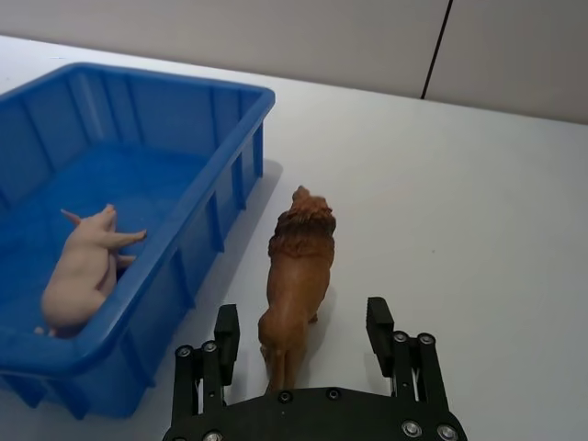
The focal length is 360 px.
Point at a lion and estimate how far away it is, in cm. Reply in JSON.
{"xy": [298, 266], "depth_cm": 17.0}
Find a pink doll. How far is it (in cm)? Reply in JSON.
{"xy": [77, 275], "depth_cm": 18.3}
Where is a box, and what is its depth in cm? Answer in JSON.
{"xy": [220, 197], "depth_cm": 22.6}
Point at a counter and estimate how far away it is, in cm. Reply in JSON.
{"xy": [459, 201], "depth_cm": 31.2}
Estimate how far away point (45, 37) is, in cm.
54.3
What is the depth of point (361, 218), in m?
0.288
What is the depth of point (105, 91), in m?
0.307
